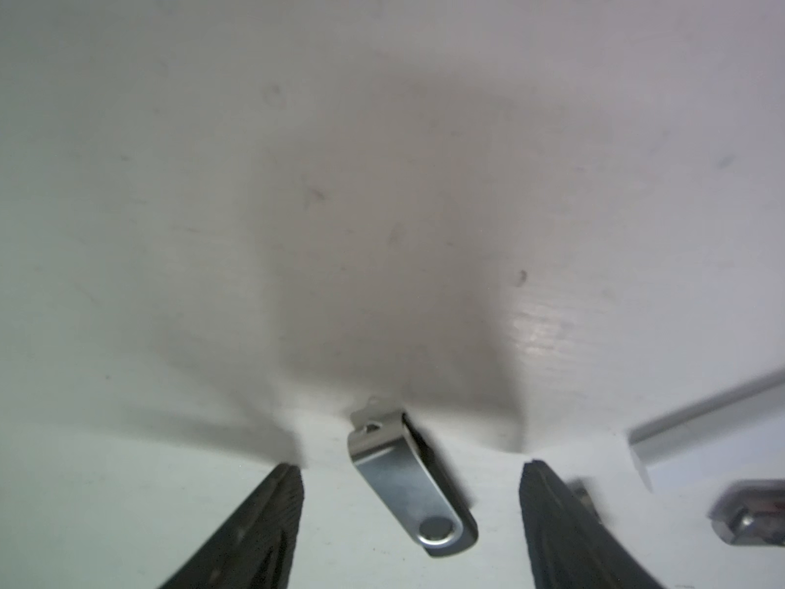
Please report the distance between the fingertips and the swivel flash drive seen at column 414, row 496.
0.005 m
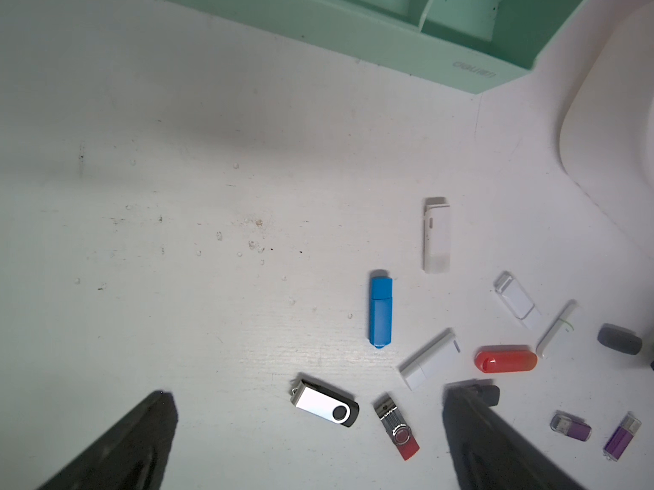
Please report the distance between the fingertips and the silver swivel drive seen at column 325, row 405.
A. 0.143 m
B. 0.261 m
A
